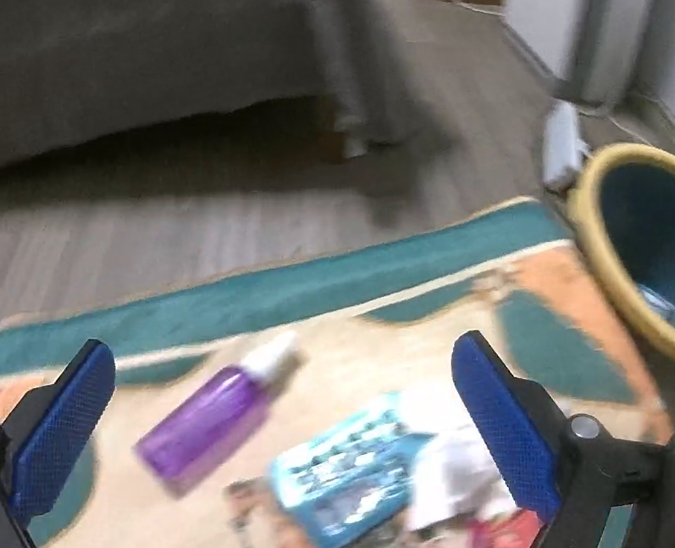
If I'm looking through this camera, how far away is the light blue packet near (343, 474)?
Answer: 23.3cm
Work out whether the power strip near (560, 140) or the rug near (354, 298) is the more distant one.
Answer: the power strip
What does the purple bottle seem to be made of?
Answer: It seems to be made of plastic.
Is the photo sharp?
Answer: No, the photo looks rather blurry.
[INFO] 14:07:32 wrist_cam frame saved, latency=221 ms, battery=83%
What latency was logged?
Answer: The logged latency was 221 ms.
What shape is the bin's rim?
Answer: The bin's rim is round.
please estimate depth for the bin near (622, 160)
Answer: 36.4cm
